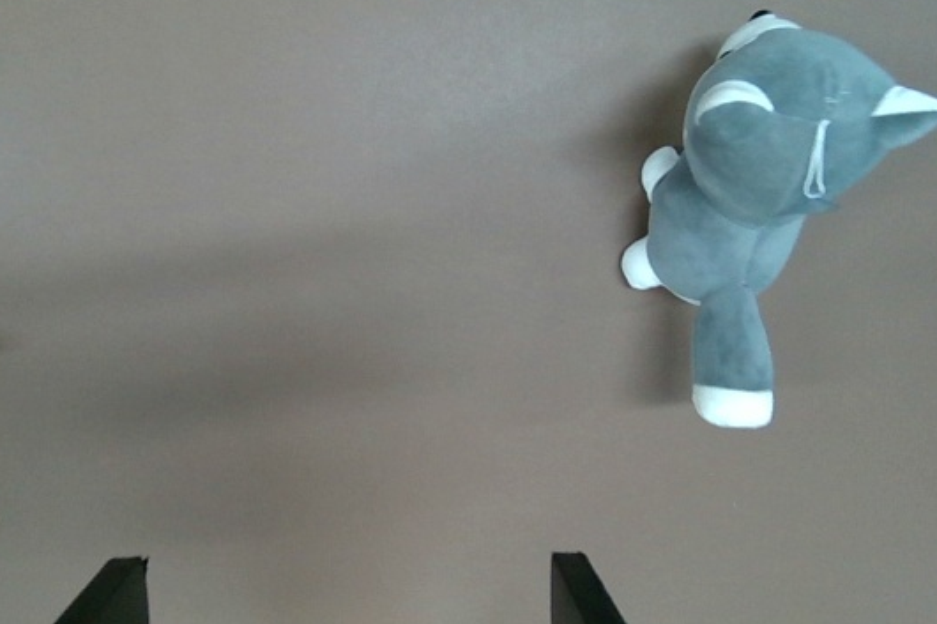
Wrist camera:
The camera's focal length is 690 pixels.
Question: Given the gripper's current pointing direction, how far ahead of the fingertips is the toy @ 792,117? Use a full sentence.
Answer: Depth-wise, along the approach, the toy @ 792,117 lies in front of the fingers by 23.9 centimetres.

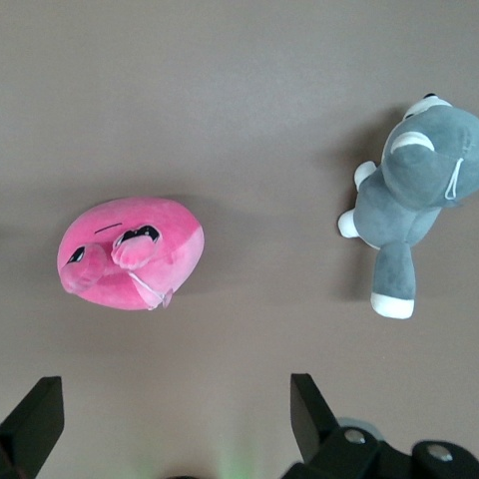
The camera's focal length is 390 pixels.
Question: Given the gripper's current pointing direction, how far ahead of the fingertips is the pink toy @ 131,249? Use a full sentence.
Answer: Depth-wise, along the approach, the pink toy @ 131,249 lies in front of the fingers by 22.8 centimetres.

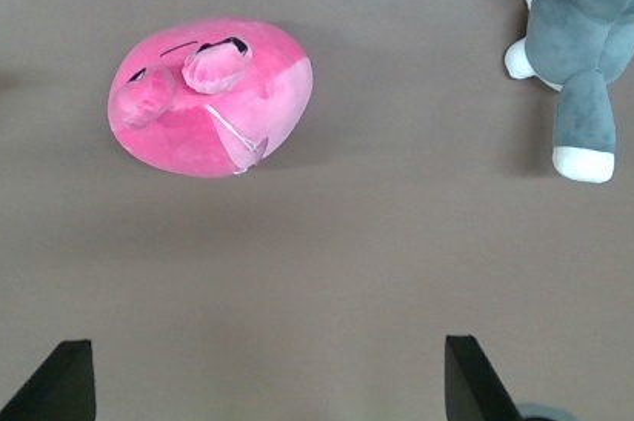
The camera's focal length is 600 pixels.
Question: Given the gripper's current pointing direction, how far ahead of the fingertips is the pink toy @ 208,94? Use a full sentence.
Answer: Depth-wise, along the approach, the pink toy @ 208,94 lies in front of the fingers by 32.3 centimetres.

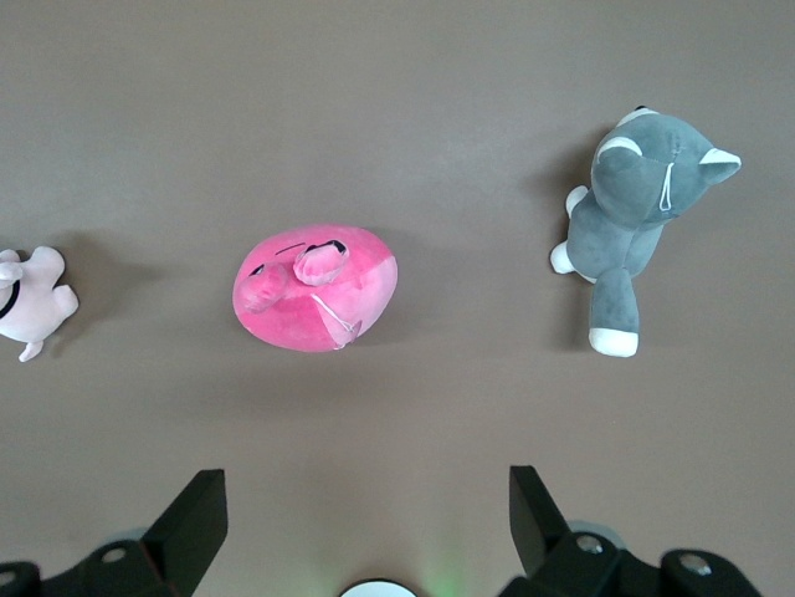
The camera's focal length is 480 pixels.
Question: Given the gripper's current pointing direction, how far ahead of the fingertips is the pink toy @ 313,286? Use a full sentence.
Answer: Depth-wise, along the approach, the pink toy @ 313,286 lies in front of the fingers by 31.9 centimetres.

